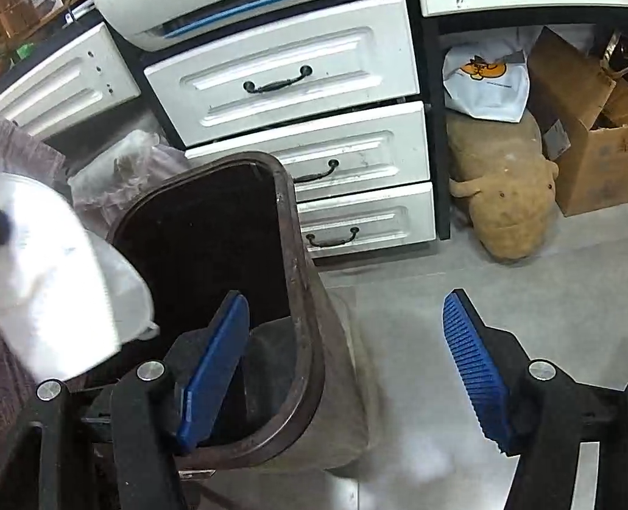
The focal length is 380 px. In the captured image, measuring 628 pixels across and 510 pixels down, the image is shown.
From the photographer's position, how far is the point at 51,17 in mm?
564

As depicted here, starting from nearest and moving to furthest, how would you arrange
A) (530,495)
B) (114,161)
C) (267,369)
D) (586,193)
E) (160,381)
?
(530,495), (160,381), (267,369), (114,161), (586,193)

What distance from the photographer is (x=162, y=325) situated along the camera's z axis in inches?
16.26

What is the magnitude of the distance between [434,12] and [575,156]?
1.616 feet

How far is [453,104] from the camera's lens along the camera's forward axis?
71.0 centimetres

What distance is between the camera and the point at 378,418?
26.86 inches

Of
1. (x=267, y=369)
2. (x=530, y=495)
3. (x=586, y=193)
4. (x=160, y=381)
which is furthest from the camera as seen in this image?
(x=586, y=193)

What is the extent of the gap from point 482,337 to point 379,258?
822 millimetres

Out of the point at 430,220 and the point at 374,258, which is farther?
the point at 374,258

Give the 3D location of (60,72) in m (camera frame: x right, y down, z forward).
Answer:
(-0.474, -0.307, 0.507)

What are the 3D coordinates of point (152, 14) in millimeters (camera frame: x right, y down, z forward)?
(-244, -333, 421)

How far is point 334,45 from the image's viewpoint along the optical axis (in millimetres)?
488

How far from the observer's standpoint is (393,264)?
882 millimetres

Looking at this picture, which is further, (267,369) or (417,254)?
(417,254)

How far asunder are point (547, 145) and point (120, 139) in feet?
3.196

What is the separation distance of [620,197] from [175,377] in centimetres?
105.6

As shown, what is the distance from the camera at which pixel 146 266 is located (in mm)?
404

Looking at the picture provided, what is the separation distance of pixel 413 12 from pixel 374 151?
251mm

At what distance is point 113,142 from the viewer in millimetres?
697

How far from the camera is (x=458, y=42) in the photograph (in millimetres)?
685

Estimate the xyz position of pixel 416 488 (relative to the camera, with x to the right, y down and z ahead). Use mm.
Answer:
(174, 441, 580)

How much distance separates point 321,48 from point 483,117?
408mm

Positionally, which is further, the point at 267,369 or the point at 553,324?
the point at 553,324
